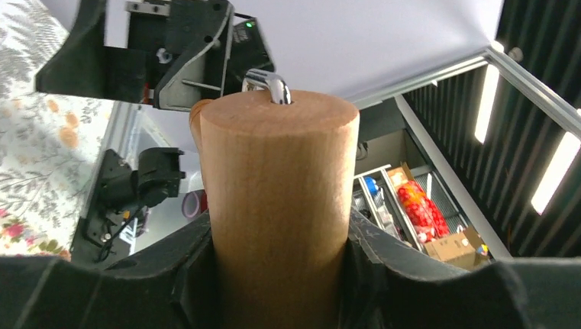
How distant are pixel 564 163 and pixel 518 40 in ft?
3.381

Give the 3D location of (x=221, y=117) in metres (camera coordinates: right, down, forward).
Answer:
(-0.016, -0.011, 0.076)

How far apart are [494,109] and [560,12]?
1.100m

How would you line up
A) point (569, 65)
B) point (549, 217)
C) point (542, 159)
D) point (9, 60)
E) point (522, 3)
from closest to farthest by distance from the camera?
point (9, 60)
point (569, 65)
point (522, 3)
point (542, 159)
point (549, 217)

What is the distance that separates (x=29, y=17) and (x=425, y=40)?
84.8cm

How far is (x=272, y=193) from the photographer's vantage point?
7.3 cm

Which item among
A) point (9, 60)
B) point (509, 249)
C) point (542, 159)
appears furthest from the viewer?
point (509, 249)

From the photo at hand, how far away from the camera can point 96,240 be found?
0.522m

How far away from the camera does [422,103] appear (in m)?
4.276

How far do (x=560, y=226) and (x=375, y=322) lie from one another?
12.240ft

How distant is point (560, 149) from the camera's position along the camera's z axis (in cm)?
254.3

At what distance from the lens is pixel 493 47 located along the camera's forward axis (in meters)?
0.877

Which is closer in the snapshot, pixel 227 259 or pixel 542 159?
pixel 227 259

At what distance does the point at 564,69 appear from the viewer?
7.316 ft

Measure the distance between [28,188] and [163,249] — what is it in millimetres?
489

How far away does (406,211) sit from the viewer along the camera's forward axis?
3.922 meters

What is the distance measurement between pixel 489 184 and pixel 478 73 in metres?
1.244

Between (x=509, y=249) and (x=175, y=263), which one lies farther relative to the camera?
(x=509, y=249)

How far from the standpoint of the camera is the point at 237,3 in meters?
0.696

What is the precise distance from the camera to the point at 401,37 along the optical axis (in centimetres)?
81.9

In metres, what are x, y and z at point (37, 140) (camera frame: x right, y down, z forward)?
(-0.379, -0.035, 0.484)

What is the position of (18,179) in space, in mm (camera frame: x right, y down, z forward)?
(-364, 19, 435)

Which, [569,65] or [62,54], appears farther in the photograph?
[569,65]
